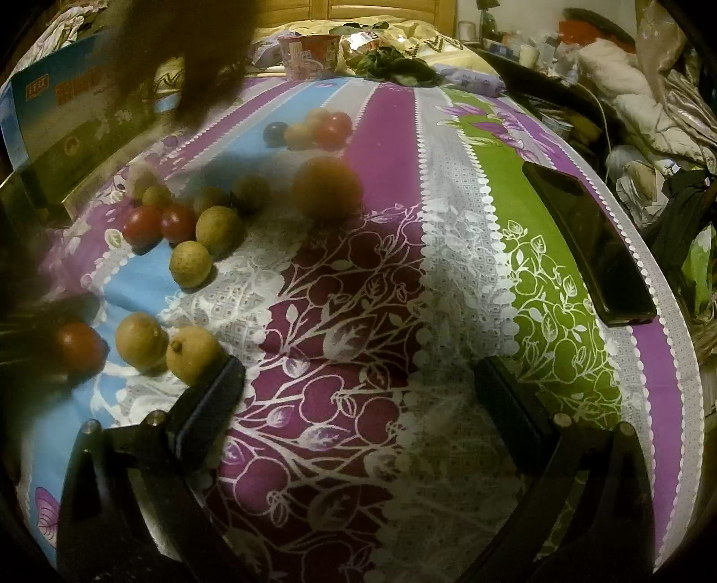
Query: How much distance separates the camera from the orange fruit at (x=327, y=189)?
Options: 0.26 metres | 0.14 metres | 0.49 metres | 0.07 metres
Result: 0.14 metres
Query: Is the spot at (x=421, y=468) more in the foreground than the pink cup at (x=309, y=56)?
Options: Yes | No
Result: Yes
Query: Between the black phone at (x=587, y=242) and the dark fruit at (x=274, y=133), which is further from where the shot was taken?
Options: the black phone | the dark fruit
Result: the dark fruit
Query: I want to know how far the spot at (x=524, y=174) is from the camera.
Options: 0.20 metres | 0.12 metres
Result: 0.20 metres
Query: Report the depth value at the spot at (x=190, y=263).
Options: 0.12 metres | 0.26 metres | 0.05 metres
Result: 0.12 metres
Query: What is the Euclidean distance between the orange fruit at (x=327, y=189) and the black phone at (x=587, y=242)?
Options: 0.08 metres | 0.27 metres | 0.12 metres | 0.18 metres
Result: 0.18 metres
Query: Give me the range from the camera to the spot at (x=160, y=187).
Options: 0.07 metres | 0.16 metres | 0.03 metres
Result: 0.16 metres
